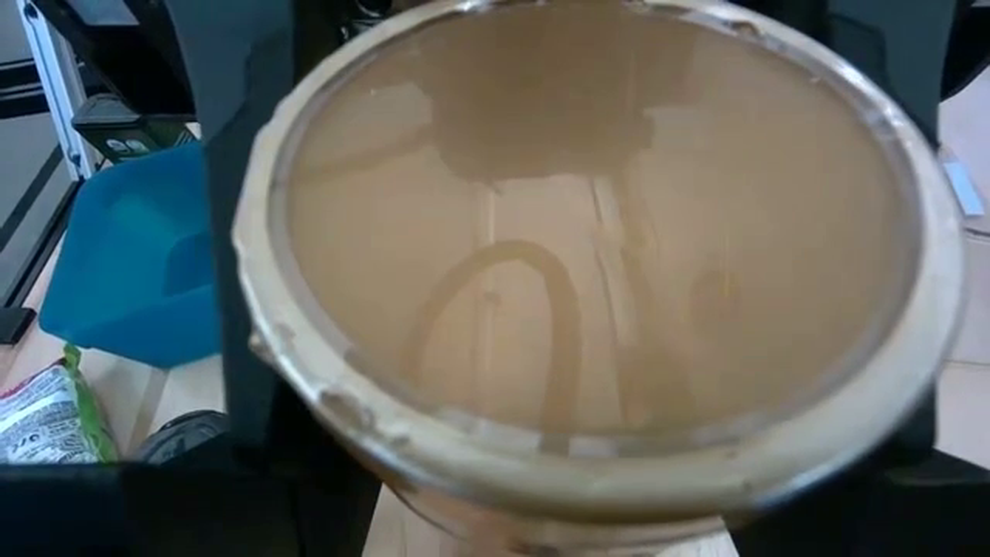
Figure out if the end effector must move up or down in its own image frame to point at the lid seen at (689,203).
Up.
Q: lateral offset of the lid seen at (689,203) from the end effector's fingertips.
1.3 cm right.
